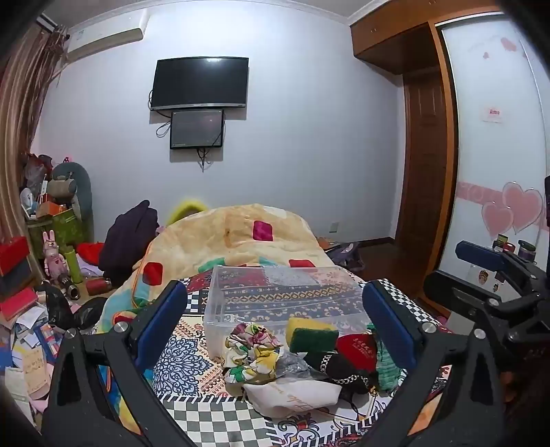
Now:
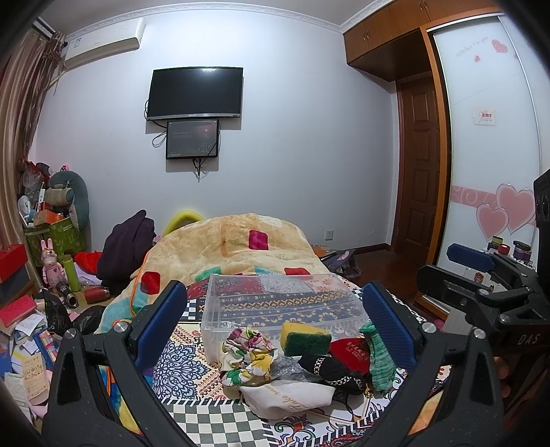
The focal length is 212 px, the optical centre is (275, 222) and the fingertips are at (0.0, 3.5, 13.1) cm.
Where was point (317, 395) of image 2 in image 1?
[323, 394]
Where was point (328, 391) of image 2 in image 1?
[335, 390]
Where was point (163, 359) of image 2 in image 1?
[164, 354]
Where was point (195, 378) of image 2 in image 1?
[196, 373]
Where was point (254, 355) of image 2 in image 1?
[258, 351]
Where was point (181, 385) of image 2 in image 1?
[182, 381]
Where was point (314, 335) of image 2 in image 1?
[321, 331]
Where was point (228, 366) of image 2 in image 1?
[231, 363]
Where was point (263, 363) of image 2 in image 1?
[268, 360]
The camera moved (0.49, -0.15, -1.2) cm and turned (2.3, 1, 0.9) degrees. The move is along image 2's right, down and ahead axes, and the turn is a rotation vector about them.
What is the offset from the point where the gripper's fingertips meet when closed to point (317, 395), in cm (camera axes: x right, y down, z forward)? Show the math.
Same point in image 1: (323, 394)
Lens distortion: large, but it mostly cancels out here
Without the rotation = (323, 394) rotated by (-2.3, -1, -0.9) degrees = (324, 407)
Disparity in y = 407 - 395 = 12 px
Pixels from centre = 407 - 222 = 185 px
Depth = (focal length * move down - pixels from centre * move ahead) / disparity = (212 * (-0.15) - 185 * (-1.2)) / 12 = (-31.8 - (-222)) / 12 = 190.2 / 12 = 15.8 cm
Right of the camera ~ 4.3 cm
Down from the camera ~ 17.7 cm
From the fingertips = (right, down, depth) - fingertips = (4.3, 17.7, 15.8) - (0.0, 3.5, 13.1) = (4.3, 14.2, 2.7) cm
Between the fingers? no
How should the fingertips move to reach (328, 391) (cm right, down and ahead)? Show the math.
Same point in image 1: (335, 390)
Lens distortion: large, but it mostly cancels out here
Without the rotation = (335, 390) rotated by (-2.3, -1, -0.9) degrees = (336, 402)
Disparity in y = 402 - 391 = 11 px
Pixels from centre = 402 - 222 = 180 px
Depth = (focal length * move down - pixels from centre * move ahead) / disparity = (212 * (-0.15) - 180 * (-1.2)) / 11 = (-31.8 - (-216)) / 11 = 184.2 / 11 = 16.7 cm
Right of the camera ~ 5.7 cm
Down from the camera ~ 18.1 cm
From the fingertips = (right, down, depth) - fingertips = (5.7, 18.1, 16.7) - (0.0, 3.5, 13.1) = (5.7, 14.6, 3.6) cm
Between the fingers? no
